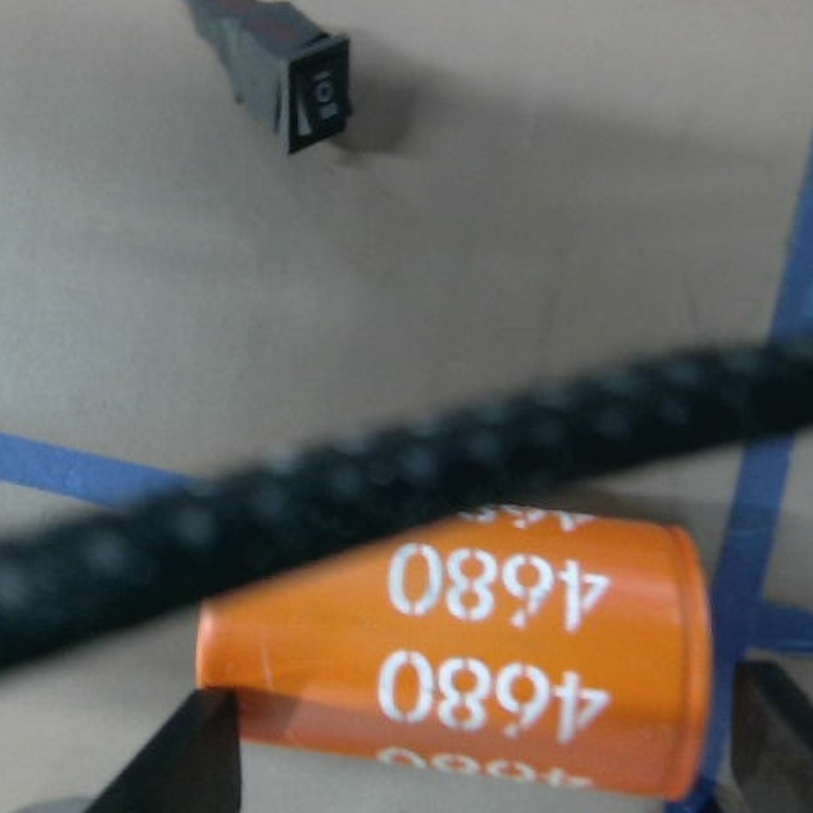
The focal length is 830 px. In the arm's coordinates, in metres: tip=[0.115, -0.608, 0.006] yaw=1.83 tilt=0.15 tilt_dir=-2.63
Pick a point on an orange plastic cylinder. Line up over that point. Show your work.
Orange plastic cylinder: pixel (459, 662)
Where the gripper would land: (473, 684)
Offset right in the picture ≈ -0.003 m
Offset up in the picture ≈ 0.012 m
Picture right, in the arm's axes = (cos(yaw), sin(yaw)) = (cos(1.83), sin(1.83)) = (-0.256, 0.967)
Picture up, in the arm's axes = (-sin(yaw), cos(yaw)) = (-0.967, -0.256)
Move = offset right × picture right + offset up × picture up = -0.003 × (-0.256, 0.967) + 0.012 × (-0.967, -0.256) = (-0.011, -0.006) m
Goal = tip + move = (0.115, -0.608) + (-0.011, -0.006) = (0.104, -0.614) m
Distance to move = √((-0.011)² + (-0.006)²) = 0.013 m
Already lined up (within 0.02 m)? 0.013 < 0.02, so yes
